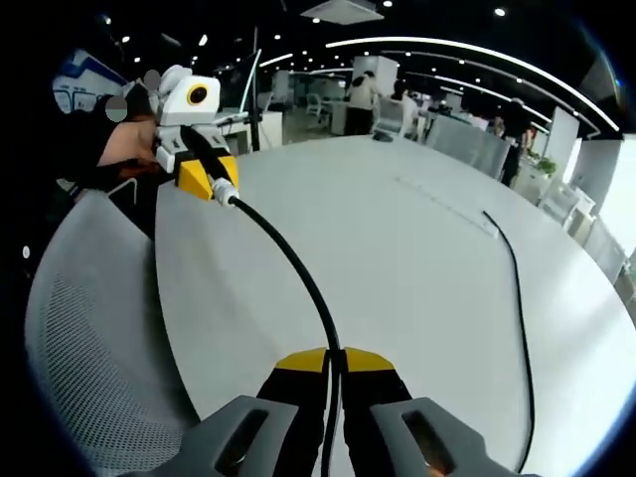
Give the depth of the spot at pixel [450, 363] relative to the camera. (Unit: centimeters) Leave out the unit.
17.9
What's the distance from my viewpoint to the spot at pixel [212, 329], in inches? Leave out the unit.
8.0
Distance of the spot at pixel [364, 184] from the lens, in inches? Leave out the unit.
19.2
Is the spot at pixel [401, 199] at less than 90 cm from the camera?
Yes
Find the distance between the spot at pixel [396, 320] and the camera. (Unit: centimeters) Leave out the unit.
22.5
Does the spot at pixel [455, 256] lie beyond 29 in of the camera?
No
